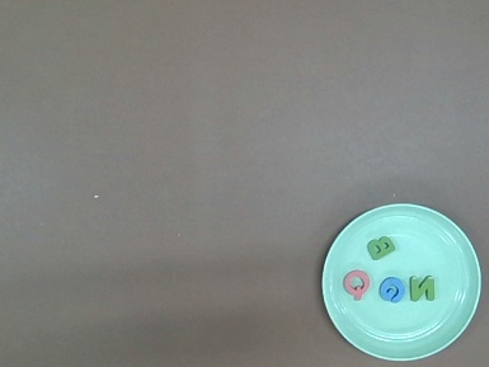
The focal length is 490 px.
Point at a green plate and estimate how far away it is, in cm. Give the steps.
Location: (401, 281)
Opposite edges: (323, 282), (480, 282)
Size in the image = 480 - 323 = 157 px
Actual size: about 19.7 cm
Distance = focal length * actual size / size in the image = 490 * 19.7 / 157 = 61.5 cm
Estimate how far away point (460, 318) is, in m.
0.62
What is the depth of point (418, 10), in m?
0.62
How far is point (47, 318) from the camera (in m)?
0.65
